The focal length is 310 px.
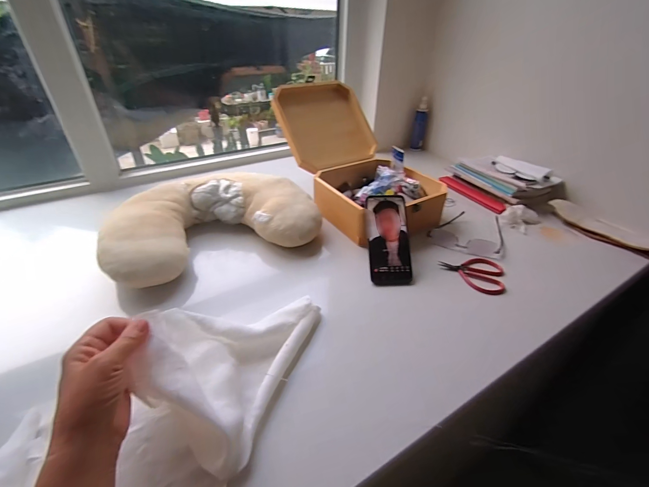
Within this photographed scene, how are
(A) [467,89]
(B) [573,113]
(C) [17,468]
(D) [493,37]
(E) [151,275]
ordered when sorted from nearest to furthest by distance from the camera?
(C) [17,468], (E) [151,275], (B) [573,113], (D) [493,37], (A) [467,89]

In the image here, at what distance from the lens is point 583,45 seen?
76.3 centimetres

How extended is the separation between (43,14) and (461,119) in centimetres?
111.1

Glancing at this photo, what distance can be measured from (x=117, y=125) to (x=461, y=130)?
119.8cm

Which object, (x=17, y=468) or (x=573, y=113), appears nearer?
(x=17, y=468)

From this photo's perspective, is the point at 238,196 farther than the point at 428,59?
No

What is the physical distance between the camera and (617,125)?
0.722 metres

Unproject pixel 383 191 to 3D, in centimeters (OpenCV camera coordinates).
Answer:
(14.3, -12.5, 75.5)

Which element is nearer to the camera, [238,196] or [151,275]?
[151,275]

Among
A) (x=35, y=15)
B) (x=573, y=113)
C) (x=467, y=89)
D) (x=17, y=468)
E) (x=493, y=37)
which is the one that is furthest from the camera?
(x=467, y=89)

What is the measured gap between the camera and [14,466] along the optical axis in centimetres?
30.6

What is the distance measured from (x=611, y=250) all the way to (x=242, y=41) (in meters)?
1.731

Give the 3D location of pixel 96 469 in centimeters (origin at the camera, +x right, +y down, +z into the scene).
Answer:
(-18.3, 18.2, 25.2)

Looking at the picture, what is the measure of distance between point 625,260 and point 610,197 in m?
0.168

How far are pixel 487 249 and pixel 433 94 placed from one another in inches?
27.80

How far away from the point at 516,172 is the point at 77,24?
139.2cm

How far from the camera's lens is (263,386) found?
0.379 m

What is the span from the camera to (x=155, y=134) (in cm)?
124.3

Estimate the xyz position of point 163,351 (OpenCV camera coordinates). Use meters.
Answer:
(-0.170, 0.113, 0.330)

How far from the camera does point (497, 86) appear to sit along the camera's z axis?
94.0cm

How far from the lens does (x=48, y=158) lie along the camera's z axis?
1496 millimetres

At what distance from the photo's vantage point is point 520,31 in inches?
33.84

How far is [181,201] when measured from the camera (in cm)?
65.9
